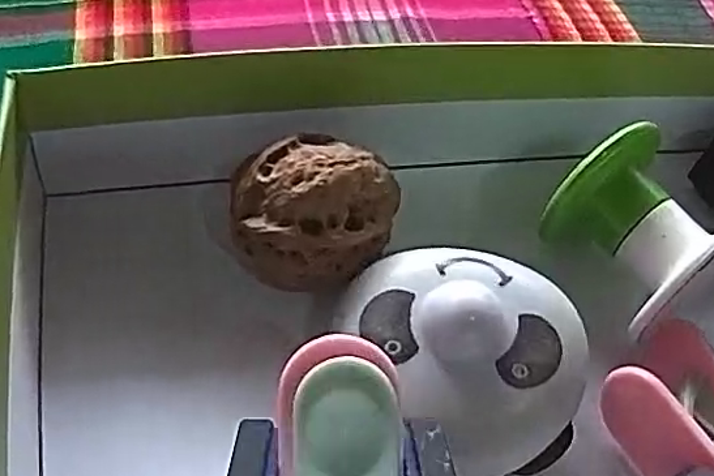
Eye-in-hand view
Question: Judging by the image, how wide do you think the walnut at (311, 204) is?
Answer: 3.0 cm

Question: How far does the camera sit from the walnut at (311, 204)?
Answer: 13.7 cm

